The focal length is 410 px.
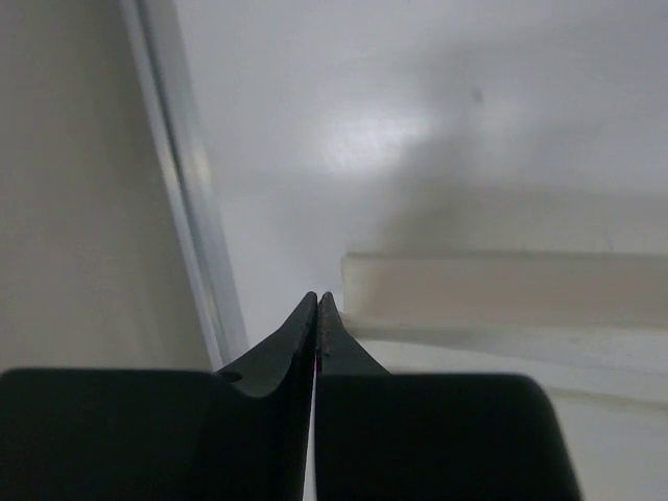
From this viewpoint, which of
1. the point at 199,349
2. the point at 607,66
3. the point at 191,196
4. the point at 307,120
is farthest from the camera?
the point at 199,349

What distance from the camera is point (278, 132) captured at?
0.23 meters

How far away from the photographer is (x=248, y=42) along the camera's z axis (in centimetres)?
22.3

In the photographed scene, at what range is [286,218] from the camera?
0.25m

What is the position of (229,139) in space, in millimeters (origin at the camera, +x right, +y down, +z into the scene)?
(-62, -68, 242)

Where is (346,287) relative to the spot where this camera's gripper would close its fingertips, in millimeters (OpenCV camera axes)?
(13, 3, 94)

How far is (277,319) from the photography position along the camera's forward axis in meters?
0.27

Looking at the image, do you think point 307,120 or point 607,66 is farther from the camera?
point 307,120

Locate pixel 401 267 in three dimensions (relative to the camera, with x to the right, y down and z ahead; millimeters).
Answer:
(37, 7, 225)

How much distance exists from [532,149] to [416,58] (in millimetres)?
73

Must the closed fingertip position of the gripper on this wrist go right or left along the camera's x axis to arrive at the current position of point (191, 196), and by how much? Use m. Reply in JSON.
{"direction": "left", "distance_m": 0.088}

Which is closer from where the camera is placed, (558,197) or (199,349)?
(558,197)

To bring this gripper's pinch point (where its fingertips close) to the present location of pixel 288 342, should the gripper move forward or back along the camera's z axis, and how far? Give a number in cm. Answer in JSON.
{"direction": "back", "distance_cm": 5.3}

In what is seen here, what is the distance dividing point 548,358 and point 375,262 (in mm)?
103

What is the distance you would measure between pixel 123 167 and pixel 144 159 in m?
0.01

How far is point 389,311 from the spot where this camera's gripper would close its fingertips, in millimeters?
85

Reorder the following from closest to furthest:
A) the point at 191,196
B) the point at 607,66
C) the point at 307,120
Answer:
the point at 607,66
the point at 307,120
the point at 191,196

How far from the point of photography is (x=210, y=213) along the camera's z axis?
0.868 ft

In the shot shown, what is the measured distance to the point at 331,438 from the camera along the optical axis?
0.101 feet

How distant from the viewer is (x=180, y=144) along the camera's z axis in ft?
0.84

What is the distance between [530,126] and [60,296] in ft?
1.04

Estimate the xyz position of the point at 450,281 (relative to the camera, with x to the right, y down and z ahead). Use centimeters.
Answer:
(6.1, 1.4, 21.3)

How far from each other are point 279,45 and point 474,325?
0.593 feet

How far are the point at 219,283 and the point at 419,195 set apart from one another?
14.6 centimetres

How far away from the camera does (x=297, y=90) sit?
8.78 inches

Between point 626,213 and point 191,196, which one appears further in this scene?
point 191,196

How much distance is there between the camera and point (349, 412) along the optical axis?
0.105 ft
